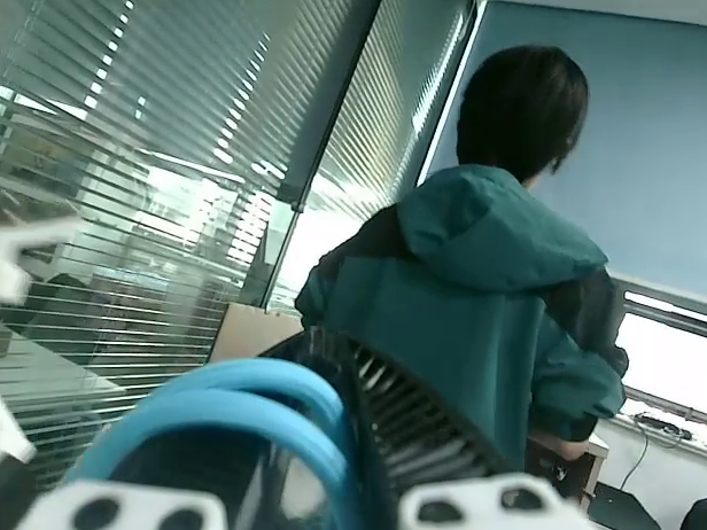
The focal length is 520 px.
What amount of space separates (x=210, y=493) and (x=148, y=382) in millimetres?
1151

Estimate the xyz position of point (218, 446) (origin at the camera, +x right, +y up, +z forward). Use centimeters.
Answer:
(-2.4, -3.2, 9.2)

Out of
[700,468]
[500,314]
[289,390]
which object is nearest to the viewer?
[289,390]

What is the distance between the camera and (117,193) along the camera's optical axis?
0.960m

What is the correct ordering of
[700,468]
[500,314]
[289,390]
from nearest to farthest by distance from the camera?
[289,390], [500,314], [700,468]

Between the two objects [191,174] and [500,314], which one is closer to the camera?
[500,314]

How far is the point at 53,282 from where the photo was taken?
0.889 m

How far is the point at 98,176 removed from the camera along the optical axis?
916 millimetres

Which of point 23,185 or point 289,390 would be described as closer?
point 289,390

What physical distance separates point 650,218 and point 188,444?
232.0cm

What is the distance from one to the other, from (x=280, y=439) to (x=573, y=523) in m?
0.049

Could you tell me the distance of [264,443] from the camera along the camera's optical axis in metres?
0.094

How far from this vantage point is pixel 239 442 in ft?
0.305

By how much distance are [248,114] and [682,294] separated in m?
1.774

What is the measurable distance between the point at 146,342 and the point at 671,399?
203.7 centimetres

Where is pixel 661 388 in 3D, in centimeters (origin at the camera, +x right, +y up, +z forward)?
(126.2, -50.6, 210.9)

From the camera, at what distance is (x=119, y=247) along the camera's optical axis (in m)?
0.985

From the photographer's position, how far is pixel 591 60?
85.34 inches

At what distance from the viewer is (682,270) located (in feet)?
6.599

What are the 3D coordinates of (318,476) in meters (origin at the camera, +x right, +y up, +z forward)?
(-0.006, -0.038, 0.093)

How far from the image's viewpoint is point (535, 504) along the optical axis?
80 mm

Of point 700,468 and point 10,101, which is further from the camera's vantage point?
point 700,468

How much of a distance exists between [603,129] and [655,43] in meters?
0.402
